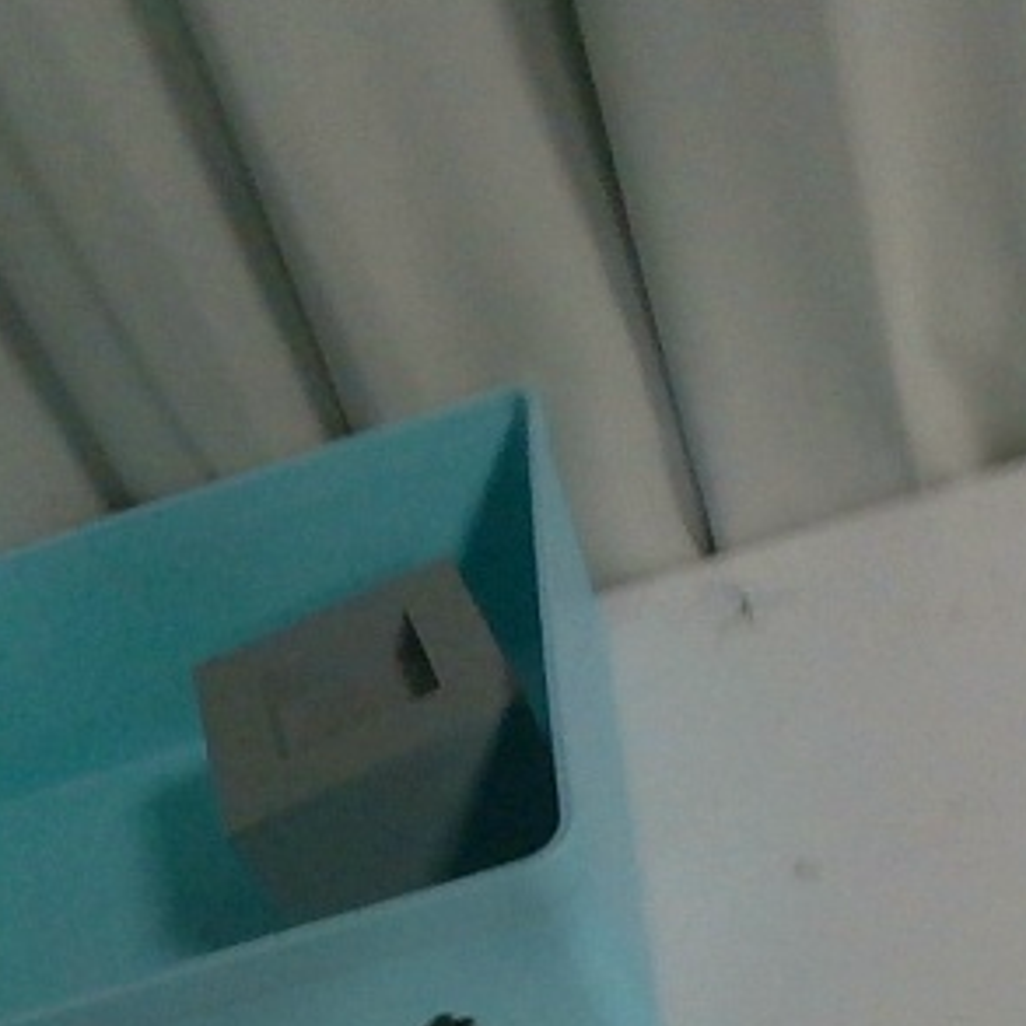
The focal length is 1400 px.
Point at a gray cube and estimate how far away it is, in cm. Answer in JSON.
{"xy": [376, 740], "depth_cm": 39.0}
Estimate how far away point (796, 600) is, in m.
0.52
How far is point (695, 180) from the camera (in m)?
0.45
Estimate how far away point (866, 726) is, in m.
0.46
